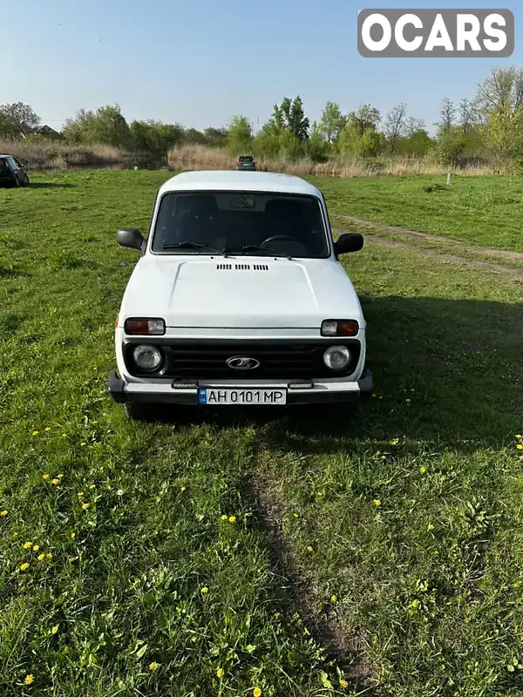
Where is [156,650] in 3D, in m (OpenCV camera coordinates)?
(-0.46, 1.32, 2.14)

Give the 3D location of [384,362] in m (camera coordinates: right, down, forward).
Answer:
(1.31, 0.14, 5.19)

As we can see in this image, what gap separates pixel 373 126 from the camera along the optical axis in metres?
60.7

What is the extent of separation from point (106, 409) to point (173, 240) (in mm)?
1543

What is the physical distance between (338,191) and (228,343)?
22.7 m

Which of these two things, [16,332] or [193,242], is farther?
[16,332]

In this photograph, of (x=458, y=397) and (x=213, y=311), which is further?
(x=458, y=397)

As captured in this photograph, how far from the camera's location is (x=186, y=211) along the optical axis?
14.1 feet

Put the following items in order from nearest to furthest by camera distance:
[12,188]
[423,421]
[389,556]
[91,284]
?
1. [389,556]
2. [423,421]
3. [91,284]
4. [12,188]

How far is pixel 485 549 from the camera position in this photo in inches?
111

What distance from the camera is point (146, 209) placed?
16281mm

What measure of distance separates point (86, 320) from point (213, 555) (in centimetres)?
426

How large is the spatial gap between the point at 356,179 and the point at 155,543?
31659mm

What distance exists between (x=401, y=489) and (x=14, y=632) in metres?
2.32

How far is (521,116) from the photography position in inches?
1238

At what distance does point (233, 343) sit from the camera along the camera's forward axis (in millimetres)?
3215

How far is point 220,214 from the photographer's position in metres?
4.30

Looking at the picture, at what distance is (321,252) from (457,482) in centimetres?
215

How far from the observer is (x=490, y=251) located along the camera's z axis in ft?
39.5

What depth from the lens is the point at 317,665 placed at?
2.14 meters

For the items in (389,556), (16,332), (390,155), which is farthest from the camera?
(390,155)

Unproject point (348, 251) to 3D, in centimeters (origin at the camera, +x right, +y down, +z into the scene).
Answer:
(81, -91, 457)

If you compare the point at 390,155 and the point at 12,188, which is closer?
the point at 12,188
